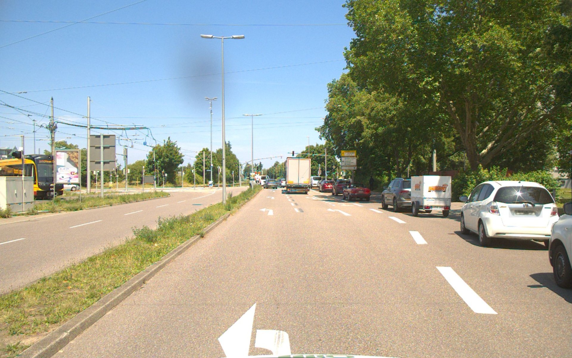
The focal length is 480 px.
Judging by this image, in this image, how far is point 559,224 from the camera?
731cm

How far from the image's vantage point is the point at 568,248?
692 centimetres

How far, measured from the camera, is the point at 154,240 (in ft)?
36.7

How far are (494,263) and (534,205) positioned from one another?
103 inches

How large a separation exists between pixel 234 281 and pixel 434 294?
2.89 metres

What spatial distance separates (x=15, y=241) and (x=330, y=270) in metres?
9.57

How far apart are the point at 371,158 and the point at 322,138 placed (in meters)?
9.93

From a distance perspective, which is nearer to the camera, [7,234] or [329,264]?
[329,264]

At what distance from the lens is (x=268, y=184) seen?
7170 centimetres

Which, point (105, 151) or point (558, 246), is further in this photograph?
point (105, 151)

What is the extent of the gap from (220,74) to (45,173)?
80.8ft

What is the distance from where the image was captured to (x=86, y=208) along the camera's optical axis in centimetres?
2699

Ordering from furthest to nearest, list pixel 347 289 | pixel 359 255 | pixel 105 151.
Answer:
pixel 105 151, pixel 359 255, pixel 347 289

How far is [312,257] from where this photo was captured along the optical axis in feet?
30.9

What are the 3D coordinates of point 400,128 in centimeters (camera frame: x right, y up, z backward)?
(1068, 441, -4692)

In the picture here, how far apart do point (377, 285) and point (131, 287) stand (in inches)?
136

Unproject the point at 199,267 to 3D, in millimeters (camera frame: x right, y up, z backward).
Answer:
(-1600, -1528, -8441)

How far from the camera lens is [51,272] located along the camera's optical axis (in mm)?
7927

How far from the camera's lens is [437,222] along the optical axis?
17.8 metres

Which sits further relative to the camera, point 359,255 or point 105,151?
point 105,151

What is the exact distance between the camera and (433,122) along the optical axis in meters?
37.9

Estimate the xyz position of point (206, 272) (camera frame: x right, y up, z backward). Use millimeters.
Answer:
(-1380, -1510, -7909)

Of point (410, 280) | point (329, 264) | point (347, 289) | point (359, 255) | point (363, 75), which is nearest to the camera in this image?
point (347, 289)
